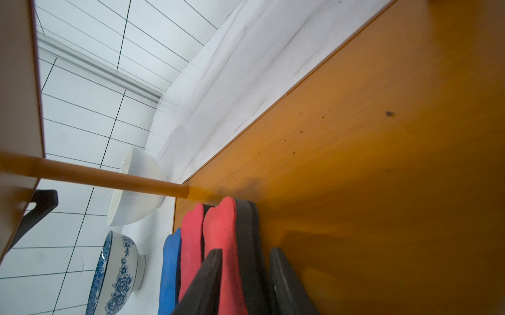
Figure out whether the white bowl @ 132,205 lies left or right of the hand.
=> left
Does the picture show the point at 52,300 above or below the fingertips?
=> below
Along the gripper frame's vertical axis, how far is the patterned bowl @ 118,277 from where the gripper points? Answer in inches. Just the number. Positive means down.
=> 6.3
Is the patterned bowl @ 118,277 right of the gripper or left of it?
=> left
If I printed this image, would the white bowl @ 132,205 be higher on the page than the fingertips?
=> yes
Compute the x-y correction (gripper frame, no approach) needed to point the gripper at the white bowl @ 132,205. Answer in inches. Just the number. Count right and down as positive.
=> [-6.6, 3.4]
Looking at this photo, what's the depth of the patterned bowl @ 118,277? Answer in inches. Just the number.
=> 9.6
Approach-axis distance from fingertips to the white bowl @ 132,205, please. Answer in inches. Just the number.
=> 5.4
